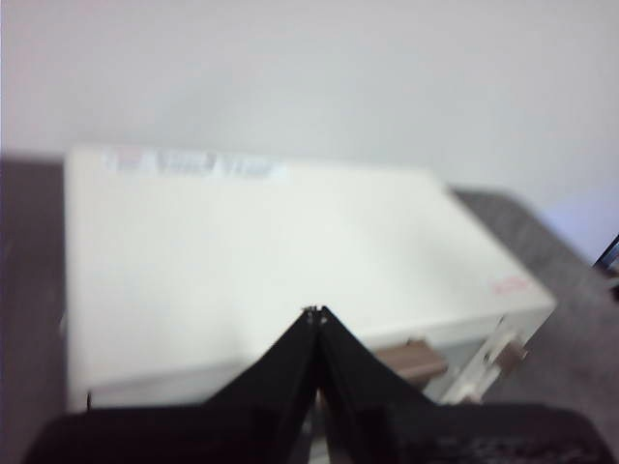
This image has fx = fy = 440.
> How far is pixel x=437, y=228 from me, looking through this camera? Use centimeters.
Roughly 43.1cm.
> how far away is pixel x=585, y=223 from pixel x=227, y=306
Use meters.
Roughly 1.312m.
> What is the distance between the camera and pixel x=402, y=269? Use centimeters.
Roughly 35.5cm.
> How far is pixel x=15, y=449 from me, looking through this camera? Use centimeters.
Roughly 35.0cm.
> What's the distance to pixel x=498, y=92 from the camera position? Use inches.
Roughly 32.9in.
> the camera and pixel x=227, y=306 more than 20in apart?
No.
